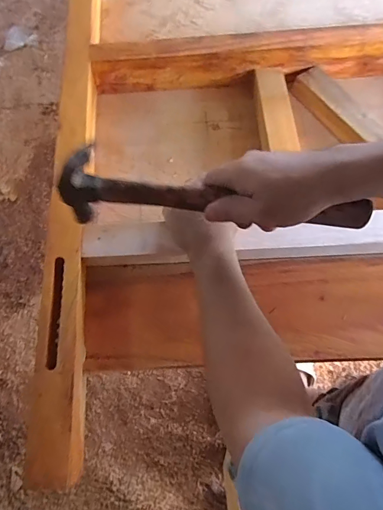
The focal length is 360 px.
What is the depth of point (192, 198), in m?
0.383
